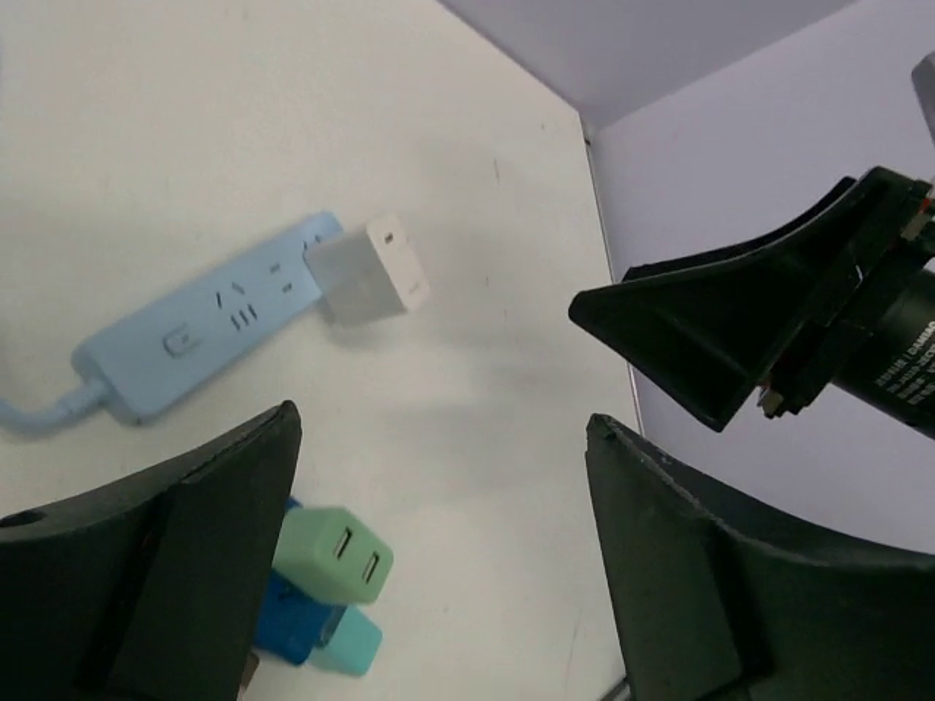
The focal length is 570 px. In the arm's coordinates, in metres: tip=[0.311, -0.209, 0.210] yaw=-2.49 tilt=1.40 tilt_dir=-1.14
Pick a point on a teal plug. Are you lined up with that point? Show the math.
Teal plug: pixel (329, 554)
Going straight down, the gripper lands at: (122, 496)
Gap right in the image ≈ 0.041 m
Gap up in the image ≈ -0.027 m
Image right, in the arm's axes = (cos(yaw), sin(yaw)) = (cos(-2.49), sin(-2.49)) = (-0.795, -0.606)
Image up, in the arm's axes = (-sin(yaw), cos(yaw)) = (0.606, -0.795)
Move = gap right × image right + gap up × image up = 0.041 × (-0.795, -0.606) + (-0.027) × (0.606, -0.795) = (-0.049, -0.003) m
New position = tip + move = (0.311, -0.209) + (-0.049, -0.003) = (0.262, -0.212) m
Length of the move = √((-0.049)² + (-0.003)²) = 0.049 m
Lined up (within 0.02 m)? 0.049 ≥ 0.02, so no
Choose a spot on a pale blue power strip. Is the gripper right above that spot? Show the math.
Pale blue power strip: pixel (138, 365)
Going straight down, the gripper lands at: (122, 496)
Gap right in the image ≈ -0.019 m, after correcting for the viewing angle (in raw pixels, the point is right of the landing spot)
Gap up in the image ≈ 0.051 m
Image right, in the arm's axes = (cos(yaw), sin(yaw)) = (cos(-2.49), sin(-2.49)) = (-0.795, -0.606)
Image up, in the arm's axes = (-sin(yaw), cos(yaw)) = (0.606, -0.795)
Move = gap right × image right + gap up × image up = -0.019 × (-0.795, -0.606) + 0.051 × (0.606, -0.795) = (0.046, -0.029) m
New position = tip + move = (0.311, -0.209) + (0.046, -0.029) = (0.357, -0.238) m
Length of the move = √(0.046² + (-0.029)²) = 0.054 m
Lined up (within 0.02 m)? 0.054 ≥ 0.02, so no
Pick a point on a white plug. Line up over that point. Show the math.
White plug: pixel (368, 273)
Going straight down, the gripper lands at: (122, 496)
Gap right in the image ≈ 0.072 m
Gap up in the image ≈ 0.126 m
Image right, in the arm's axes = (cos(yaw), sin(yaw)) = (cos(-2.49), sin(-2.49)) = (-0.795, -0.606)
Image up, in the arm's axes = (-sin(yaw), cos(yaw)) = (0.606, -0.795)
Move = gap right × image right + gap up × image up = 0.072 × (-0.795, -0.606) + 0.126 × (0.606, -0.795) = (0.019, -0.144) m
New position = tip + move = (0.311, -0.209) + (0.019, -0.144) = (0.330, -0.353) m
Length of the move = √(0.019² + (-0.144)²) = 0.145 m
Lined up before moving (within 0.02 m)? 0.145 ≥ 0.02, so no
